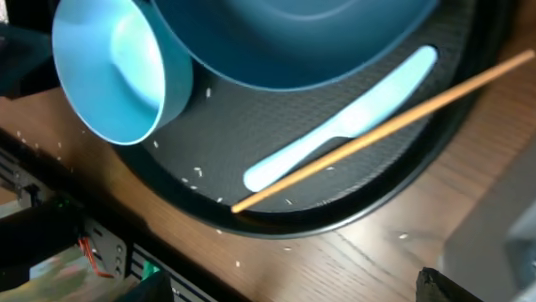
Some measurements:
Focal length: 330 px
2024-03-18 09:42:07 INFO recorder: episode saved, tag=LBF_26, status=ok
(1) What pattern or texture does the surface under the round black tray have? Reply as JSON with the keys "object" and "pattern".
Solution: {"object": "table", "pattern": "wood grain"}
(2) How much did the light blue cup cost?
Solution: The photo can't show what the cup cost.
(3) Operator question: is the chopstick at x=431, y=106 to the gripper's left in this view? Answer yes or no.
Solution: No
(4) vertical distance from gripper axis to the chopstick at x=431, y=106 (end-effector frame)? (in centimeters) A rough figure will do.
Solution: Up: 3 centimeters
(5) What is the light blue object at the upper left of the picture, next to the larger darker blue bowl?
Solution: A light blue cup
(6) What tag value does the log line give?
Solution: LBF_26
